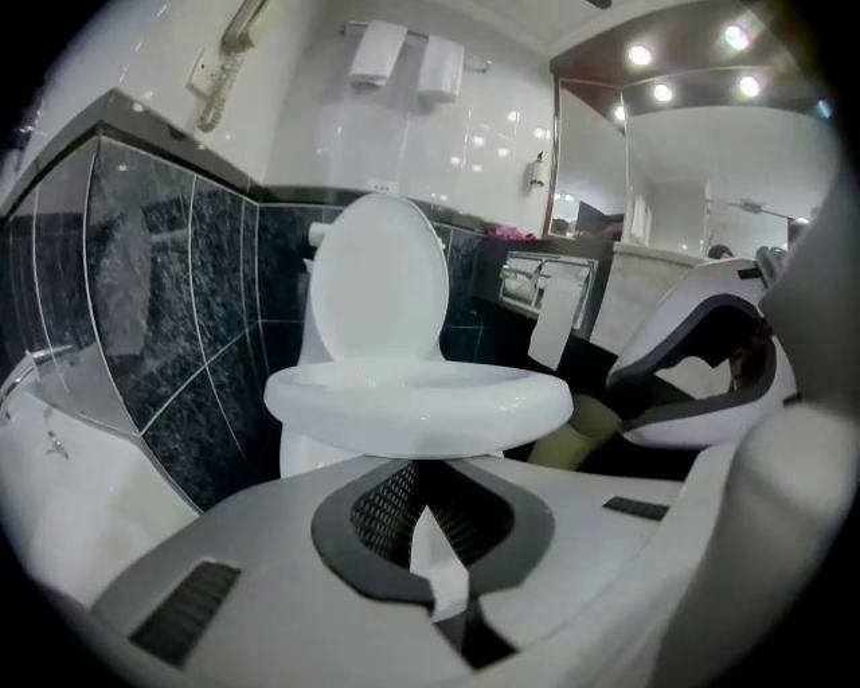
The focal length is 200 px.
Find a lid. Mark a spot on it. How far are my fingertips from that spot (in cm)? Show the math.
Where the fingertips would meet: pixel (439, 434), depth ≈ 11.0 cm
Lid: pixel (380, 269), depth ≈ 49.7 cm
Ahead = object depth - fingertip depth = 49.7 - 11.0 = 38.7 cm
Right of the fingertips ≈ -12.2 cm
Down from the fingertips ≈ -23.8 cm
Total distance = √(ahead² + right² + down²) = √(38.7² + (-12.2)² + (-23.8)²) = 47.0 cm
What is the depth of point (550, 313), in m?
0.472
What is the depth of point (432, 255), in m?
0.528
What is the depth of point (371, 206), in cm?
45.4
